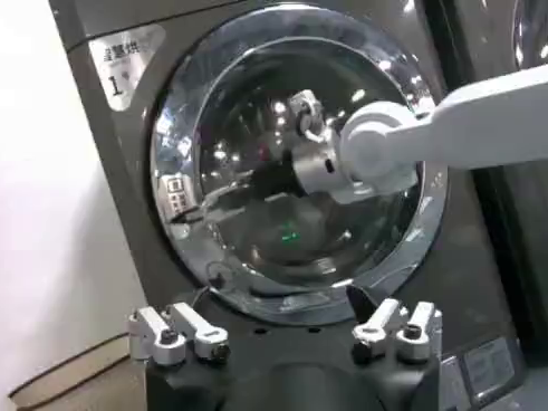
So how far away from us is the point at (238, 65) in this picture?
Options: 130 cm | 63 cm
-> 63 cm
What's the distance to the point at (345, 248) from the camera position?
Options: 71 cm | 232 cm | 420 cm | 128 cm
-> 71 cm
Give the depth of the point at (75, 392) relative to the camera.
Options: 128 cm | 89 cm
-> 89 cm
I want to know how far the point at (79, 70) is from the camera.
Options: 62 cm | 32 cm
-> 62 cm
What's the spatial distance between the point at (345, 248) and the point at (238, 65)?
Options: 20 cm | 38 cm
-> 38 cm
Find the distance between the point at (96, 188) and the camera.
Options: 88 cm | 140 cm | 55 cm | 224 cm
-> 140 cm
